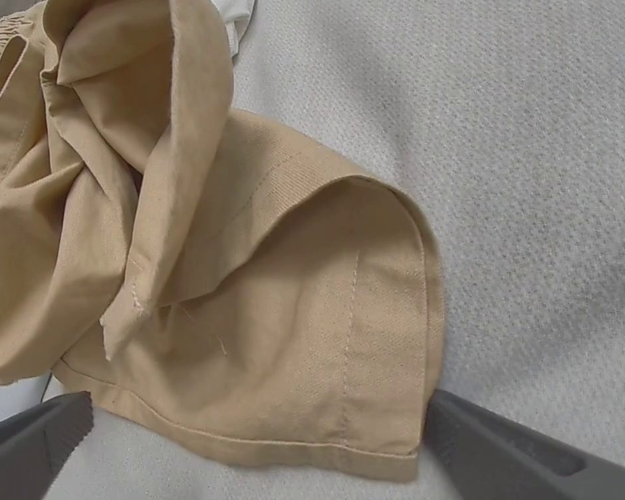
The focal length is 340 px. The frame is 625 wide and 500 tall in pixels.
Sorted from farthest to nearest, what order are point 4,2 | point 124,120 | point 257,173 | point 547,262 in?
point 4,2
point 124,120
point 257,173
point 547,262

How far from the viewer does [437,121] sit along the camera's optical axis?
93mm

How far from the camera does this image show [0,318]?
98 mm

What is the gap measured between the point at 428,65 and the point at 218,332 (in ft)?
0.353

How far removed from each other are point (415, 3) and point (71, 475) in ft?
0.974

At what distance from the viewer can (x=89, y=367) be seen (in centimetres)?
12.8

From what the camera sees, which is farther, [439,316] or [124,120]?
[124,120]

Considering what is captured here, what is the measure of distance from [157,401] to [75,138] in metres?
0.108

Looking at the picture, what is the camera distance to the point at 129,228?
0.120 meters

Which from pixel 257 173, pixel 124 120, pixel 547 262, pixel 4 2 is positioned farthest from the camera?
pixel 4 2

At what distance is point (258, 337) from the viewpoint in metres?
0.102

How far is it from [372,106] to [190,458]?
0.456ft

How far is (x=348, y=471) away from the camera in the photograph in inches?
3.30

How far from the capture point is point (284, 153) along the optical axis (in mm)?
93

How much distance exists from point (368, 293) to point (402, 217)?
21 millimetres

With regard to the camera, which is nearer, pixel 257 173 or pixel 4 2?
pixel 257 173

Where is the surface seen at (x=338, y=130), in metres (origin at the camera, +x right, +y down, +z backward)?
(0.009, -0.039, -0.111)

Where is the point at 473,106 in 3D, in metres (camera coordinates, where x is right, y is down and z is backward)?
(0.045, -0.038, -0.088)

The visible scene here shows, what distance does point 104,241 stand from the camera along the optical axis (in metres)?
0.115

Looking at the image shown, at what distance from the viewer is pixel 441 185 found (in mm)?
89

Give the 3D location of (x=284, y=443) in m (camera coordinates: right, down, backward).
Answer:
(-0.006, 0.054, -0.090)

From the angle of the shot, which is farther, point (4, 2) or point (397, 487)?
point (4, 2)

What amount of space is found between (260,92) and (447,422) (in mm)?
135
